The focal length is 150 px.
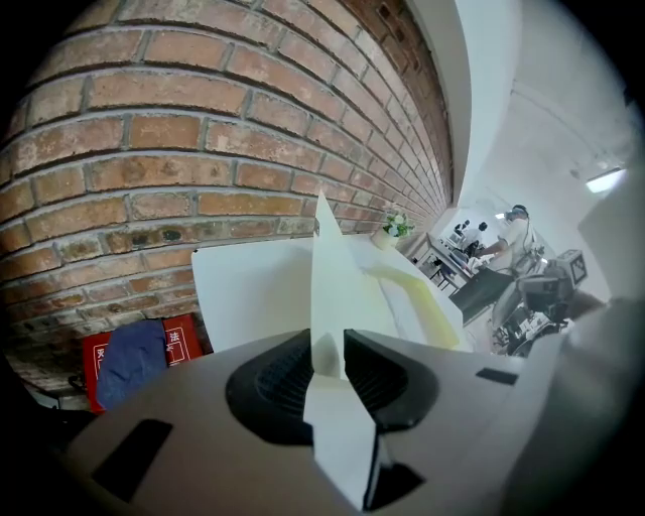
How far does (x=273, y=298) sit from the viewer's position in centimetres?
26.8

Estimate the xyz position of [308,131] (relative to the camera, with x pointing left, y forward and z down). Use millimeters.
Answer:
(33, 249, -250)

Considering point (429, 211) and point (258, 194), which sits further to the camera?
point (429, 211)

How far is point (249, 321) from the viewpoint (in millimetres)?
216

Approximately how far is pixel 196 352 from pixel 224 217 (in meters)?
0.357

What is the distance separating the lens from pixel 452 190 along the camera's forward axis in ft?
5.253

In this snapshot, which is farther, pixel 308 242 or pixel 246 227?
pixel 308 242

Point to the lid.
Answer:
[333, 267]

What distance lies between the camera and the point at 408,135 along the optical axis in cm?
41.9

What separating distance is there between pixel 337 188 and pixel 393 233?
311mm

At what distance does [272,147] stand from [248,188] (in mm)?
91

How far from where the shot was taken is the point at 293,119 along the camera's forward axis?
0.216 metres

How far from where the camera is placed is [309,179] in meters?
0.338

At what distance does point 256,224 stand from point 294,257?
123 mm

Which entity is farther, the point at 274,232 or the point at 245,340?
the point at 274,232

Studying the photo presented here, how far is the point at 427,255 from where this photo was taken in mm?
1537

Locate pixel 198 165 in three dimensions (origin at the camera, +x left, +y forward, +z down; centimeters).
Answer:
(20.1, 17.6, -14.5)

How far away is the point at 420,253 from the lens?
105.23 inches
